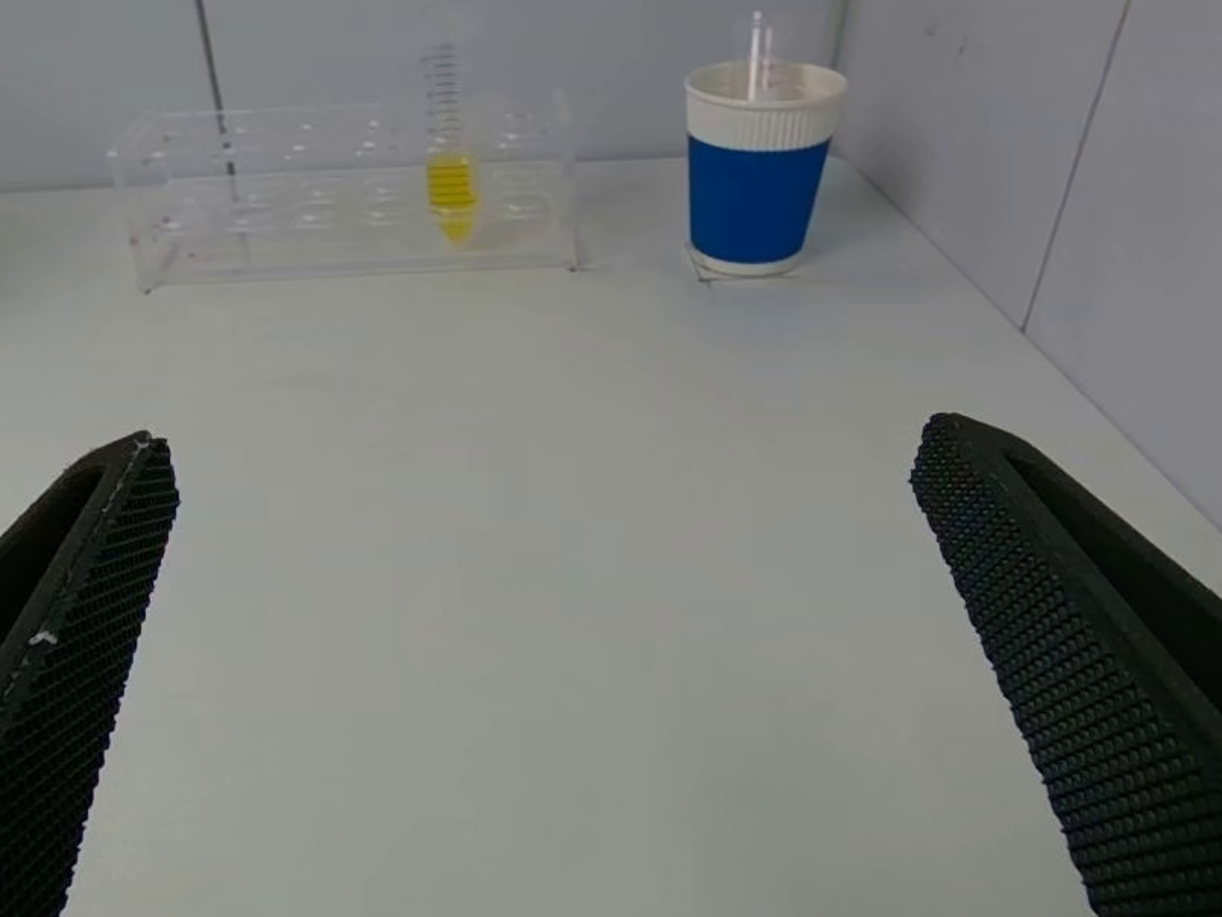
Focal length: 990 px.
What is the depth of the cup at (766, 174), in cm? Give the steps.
True size ≈ 10.6 cm
Opposite edges: (766, 64), (766, 274)
Apparent size = 274 − 64 = 210 px
Distance from the camera = focal length × true size ÷ apparent size = 990 × 10.6 ÷ 210 = 50.0 cm
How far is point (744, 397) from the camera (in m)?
0.418
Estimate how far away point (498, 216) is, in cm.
53.3
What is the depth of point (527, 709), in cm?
28.8
